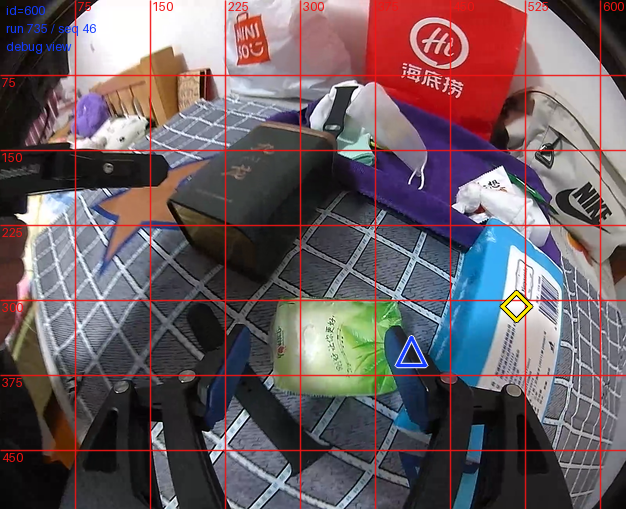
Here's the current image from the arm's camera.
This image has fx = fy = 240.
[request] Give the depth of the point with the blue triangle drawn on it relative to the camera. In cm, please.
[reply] approx. 9 centimetres
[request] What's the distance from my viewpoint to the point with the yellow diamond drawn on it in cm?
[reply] approx. 10 centimetres
